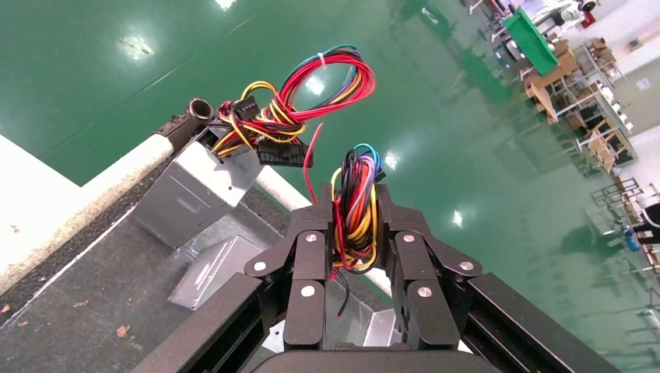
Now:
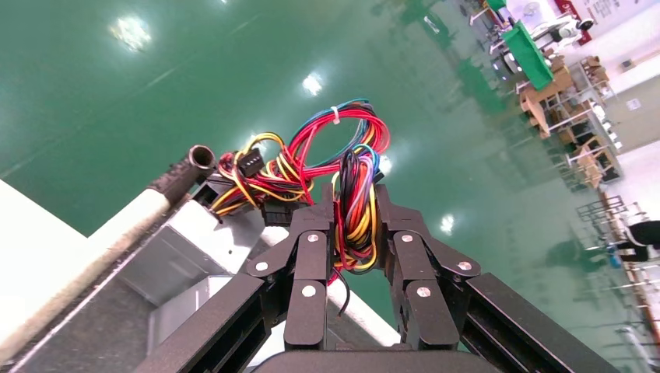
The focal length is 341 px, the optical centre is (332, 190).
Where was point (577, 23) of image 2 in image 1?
[579, 5]
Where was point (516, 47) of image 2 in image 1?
[517, 32]
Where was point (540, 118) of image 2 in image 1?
[546, 103]
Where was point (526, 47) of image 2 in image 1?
[528, 33]
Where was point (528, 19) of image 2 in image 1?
[529, 5]
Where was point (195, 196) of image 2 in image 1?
[199, 139]
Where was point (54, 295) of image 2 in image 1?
[74, 217]
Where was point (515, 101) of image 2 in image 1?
[520, 88]
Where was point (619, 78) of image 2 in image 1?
[626, 59]
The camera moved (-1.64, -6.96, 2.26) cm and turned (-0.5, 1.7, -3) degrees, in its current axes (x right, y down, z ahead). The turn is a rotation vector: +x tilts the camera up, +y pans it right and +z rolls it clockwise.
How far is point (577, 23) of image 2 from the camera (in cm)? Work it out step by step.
Match in image 1: (579, 5)
Lens distortion: small
With the camera's turn undone = (579, 5) rotated by (0.5, -1.7, 3) degrees = (574, 18)
Disparity in y = 18 - 23 = -5 px, too small to triangulate
Depth ~ 419.7 cm
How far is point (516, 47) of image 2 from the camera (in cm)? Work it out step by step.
Match in image 1: (517, 32)
Lens distortion: small
With the camera's turn undone = (517, 32) rotated by (0.5, -1.7, 3) degrees = (513, 40)
Disparity in y = 40 - 47 = -7 px, too small to triangulate
Depth ~ 430.9 cm
